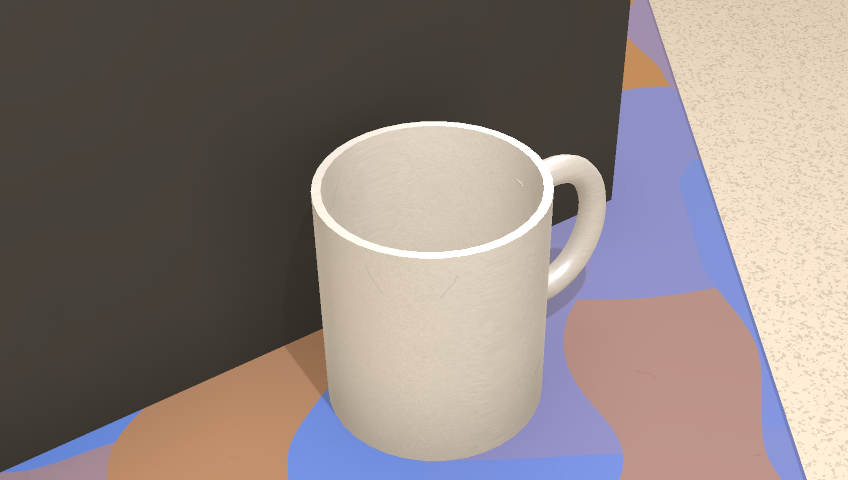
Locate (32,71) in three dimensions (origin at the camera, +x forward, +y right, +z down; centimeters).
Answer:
(32.9, -10.9, -4.7)

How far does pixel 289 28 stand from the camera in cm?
37.1

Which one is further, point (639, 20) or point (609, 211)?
point (639, 20)

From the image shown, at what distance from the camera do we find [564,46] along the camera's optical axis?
448mm

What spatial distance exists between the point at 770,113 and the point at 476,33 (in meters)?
1.595

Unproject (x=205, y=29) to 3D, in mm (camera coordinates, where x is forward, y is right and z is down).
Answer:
(354, -65, -63)

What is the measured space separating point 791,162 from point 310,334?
1.488 meters

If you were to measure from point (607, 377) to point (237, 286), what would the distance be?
0.445 feet

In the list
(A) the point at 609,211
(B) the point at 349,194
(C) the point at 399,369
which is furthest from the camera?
(A) the point at 609,211

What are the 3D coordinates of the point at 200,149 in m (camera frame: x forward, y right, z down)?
(0.374, -0.071, -0.029)

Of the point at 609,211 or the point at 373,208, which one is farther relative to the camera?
the point at 609,211

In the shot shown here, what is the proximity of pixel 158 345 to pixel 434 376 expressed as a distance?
0.101m

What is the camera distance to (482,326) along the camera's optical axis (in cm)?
36.2

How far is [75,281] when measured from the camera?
1.220 feet

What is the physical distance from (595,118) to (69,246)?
0.219m

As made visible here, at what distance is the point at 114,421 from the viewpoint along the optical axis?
0.410 meters

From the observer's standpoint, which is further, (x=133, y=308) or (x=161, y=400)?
(x=161, y=400)

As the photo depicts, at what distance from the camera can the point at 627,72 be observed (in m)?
0.603

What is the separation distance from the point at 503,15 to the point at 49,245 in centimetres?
17.5

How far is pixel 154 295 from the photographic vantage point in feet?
1.289

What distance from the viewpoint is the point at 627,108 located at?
22.60 inches

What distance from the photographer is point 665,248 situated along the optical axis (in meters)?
0.484

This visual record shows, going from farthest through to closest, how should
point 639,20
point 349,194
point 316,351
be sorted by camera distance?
point 639,20 > point 316,351 > point 349,194
